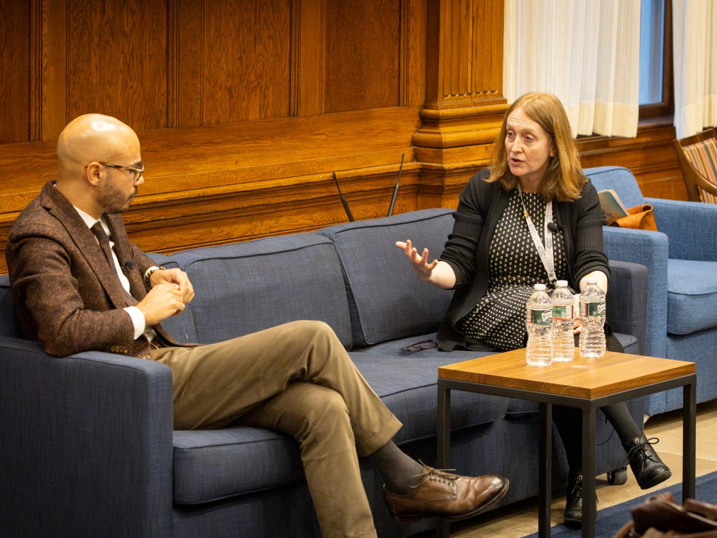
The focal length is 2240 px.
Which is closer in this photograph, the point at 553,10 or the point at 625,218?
the point at 625,218

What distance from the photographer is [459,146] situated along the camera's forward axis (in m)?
9.64

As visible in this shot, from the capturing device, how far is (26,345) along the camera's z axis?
541 cm

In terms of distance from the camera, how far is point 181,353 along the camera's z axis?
5676 millimetres

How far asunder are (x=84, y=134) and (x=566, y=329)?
142 centimetres

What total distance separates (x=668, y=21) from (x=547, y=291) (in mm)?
6223

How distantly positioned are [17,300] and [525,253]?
2.19 meters

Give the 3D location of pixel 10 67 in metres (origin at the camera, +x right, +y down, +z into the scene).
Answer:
(-1.09, -0.63, 7.03)

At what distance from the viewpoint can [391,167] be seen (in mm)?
9372

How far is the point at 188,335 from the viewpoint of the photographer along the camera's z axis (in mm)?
6282

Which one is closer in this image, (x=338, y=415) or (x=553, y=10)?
(x=338, y=415)

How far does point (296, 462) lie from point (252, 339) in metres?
0.32

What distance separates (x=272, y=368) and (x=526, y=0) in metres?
5.50

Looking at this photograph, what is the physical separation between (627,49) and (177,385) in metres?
6.75

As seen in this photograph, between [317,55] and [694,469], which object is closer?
[694,469]

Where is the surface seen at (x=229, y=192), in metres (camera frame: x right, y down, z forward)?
(-0.47, -0.28, 8.21)

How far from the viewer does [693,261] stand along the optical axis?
370 inches

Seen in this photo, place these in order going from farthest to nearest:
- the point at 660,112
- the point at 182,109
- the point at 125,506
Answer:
the point at 660,112 → the point at 182,109 → the point at 125,506

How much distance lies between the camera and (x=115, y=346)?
17.6 ft

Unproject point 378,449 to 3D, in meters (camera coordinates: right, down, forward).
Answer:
(0.05, 0.45, 5.60)

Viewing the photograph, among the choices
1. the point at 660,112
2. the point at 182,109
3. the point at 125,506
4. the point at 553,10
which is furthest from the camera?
the point at 660,112

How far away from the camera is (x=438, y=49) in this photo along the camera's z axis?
9508mm

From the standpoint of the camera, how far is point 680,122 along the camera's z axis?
40.9 ft
